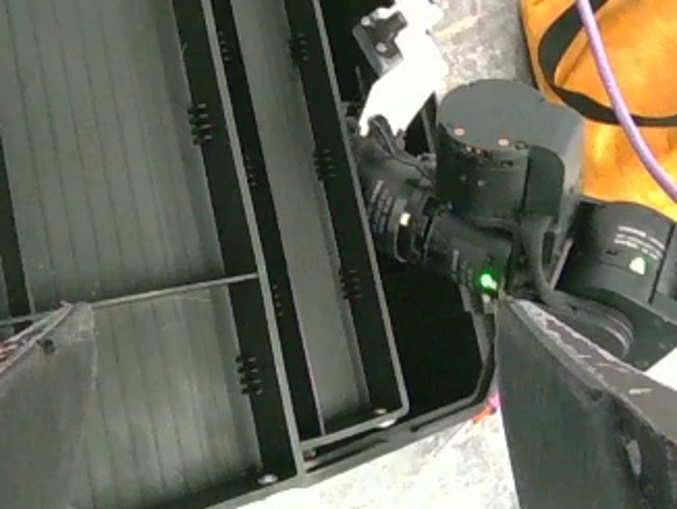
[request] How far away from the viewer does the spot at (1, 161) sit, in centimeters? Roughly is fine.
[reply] approximately 30 cm
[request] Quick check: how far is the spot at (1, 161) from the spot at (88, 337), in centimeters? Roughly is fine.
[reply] approximately 18 cm
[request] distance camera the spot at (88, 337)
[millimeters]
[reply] approximately 143 mm
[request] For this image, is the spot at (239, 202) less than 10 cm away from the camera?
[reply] no
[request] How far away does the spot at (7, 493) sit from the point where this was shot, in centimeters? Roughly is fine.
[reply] approximately 10 cm
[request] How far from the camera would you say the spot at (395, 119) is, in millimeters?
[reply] approximately 496 mm
